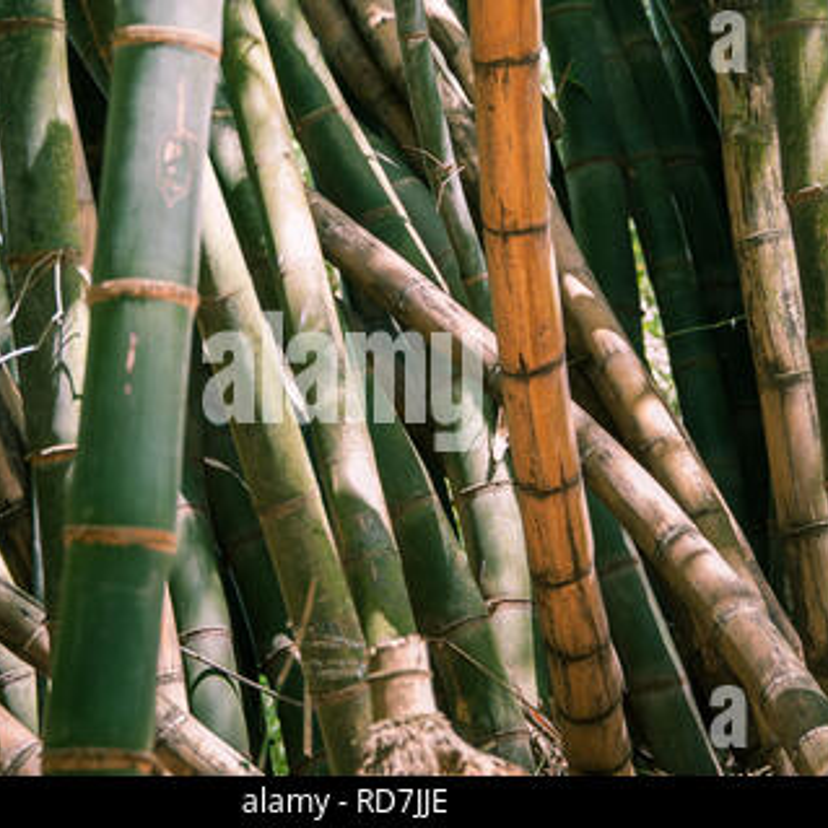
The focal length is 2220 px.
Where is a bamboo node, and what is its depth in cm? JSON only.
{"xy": [97, 759], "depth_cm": 213.7}
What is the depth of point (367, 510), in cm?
295.4
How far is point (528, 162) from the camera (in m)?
2.79
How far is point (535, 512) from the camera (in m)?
2.99
